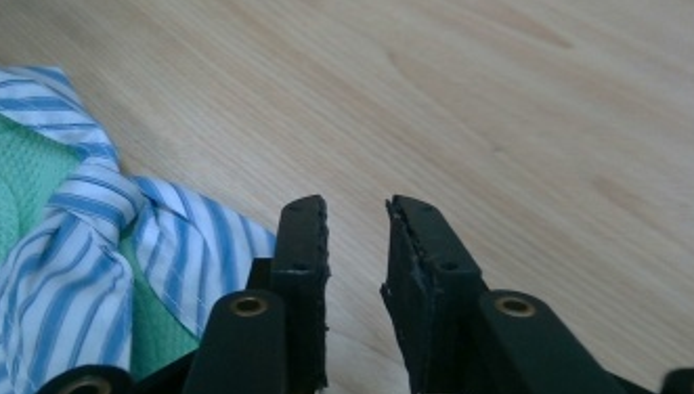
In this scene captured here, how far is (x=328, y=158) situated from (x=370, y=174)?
0.02m

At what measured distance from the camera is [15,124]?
0.465 feet

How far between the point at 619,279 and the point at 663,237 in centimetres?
2.3

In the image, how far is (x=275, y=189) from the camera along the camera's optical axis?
15.5 cm

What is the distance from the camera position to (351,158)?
0.532 feet

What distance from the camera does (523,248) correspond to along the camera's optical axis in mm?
150

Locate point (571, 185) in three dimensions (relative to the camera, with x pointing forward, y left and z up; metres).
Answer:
(0.162, -0.077, 0.004)

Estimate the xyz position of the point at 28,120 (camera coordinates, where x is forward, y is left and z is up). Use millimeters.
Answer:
(140, 103, 25)

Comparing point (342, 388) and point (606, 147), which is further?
point (606, 147)

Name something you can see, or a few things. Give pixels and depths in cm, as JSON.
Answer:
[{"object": "collar", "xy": [84, 216], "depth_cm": 12.7}]

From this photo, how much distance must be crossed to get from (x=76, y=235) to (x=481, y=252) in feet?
0.40

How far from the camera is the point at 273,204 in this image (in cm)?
15.2

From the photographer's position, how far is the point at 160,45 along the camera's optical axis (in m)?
0.18

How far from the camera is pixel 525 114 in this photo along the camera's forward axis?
0.573 ft

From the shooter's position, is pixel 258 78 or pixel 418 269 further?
pixel 258 78

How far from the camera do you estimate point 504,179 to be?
6.36 inches

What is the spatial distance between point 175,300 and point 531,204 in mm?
117

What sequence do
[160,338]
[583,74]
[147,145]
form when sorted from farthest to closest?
[583,74] → [147,145] → [160,338]
